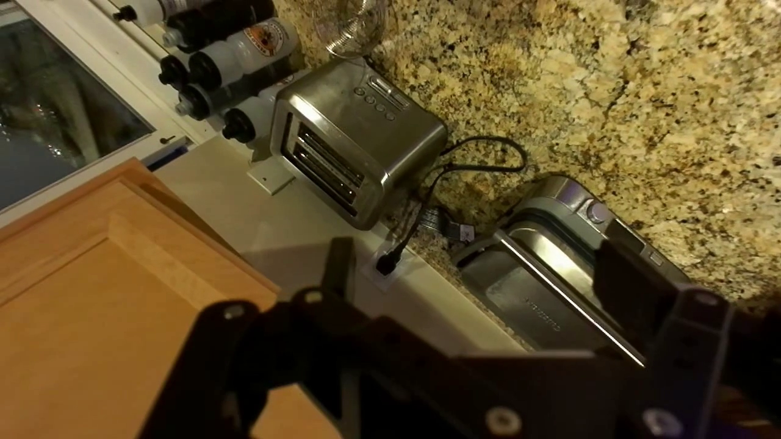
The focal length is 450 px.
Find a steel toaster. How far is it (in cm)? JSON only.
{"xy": [359, 139], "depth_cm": 73.5}
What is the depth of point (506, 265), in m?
0.735
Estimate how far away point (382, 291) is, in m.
0.878
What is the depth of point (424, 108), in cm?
82.8
